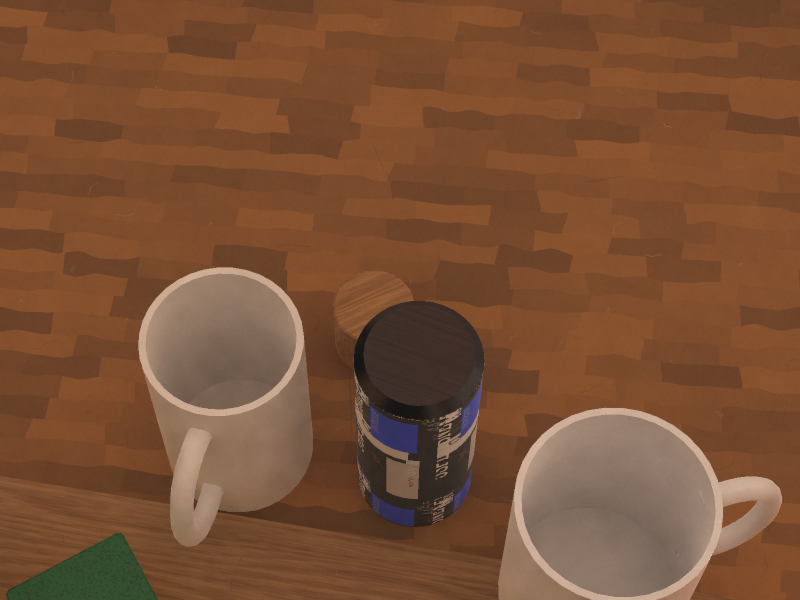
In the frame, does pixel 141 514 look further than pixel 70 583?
Yes

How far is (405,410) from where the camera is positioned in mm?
714

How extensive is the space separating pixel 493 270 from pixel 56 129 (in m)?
0.239

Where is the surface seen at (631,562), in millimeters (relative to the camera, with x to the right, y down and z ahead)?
(105, 120, 817)

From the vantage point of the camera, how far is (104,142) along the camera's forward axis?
3.033 ft

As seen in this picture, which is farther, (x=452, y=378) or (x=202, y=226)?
(x=202, y=226)

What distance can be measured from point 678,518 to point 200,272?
0.233 m

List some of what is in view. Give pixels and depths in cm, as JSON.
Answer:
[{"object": "can", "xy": [417, 411], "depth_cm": 71.3}]

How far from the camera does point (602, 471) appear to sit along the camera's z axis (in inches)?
31.02

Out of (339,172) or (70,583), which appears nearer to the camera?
(70,583)

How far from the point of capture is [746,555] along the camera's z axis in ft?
2.709

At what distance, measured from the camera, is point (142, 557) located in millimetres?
820

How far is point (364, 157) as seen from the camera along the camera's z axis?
92.2cm

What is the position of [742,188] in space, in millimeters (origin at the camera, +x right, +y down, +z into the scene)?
(175, -57, 915)

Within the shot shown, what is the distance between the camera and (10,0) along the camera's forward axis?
0.965 metres

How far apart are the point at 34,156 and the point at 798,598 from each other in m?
0.437

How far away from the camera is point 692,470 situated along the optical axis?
736 millimetres

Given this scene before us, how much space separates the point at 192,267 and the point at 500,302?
0.154 m
